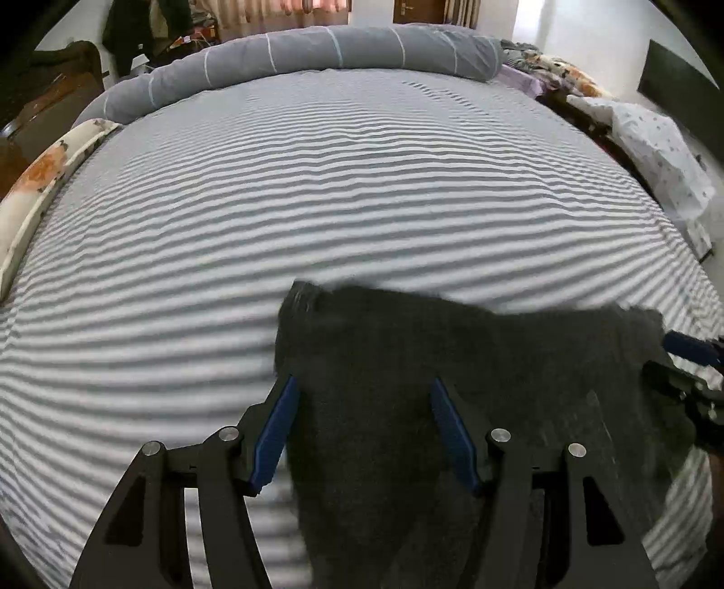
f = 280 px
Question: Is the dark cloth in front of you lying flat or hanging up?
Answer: Lying flat

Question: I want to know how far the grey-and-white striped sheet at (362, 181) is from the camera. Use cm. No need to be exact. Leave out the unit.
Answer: 24

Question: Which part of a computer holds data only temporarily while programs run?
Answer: RAM

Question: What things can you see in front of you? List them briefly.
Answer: Bed, striped sheet, dark cloth, grey bolster, pillow, curtains, gripper jaws

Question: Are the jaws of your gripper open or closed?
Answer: The gripper's jaws are open.

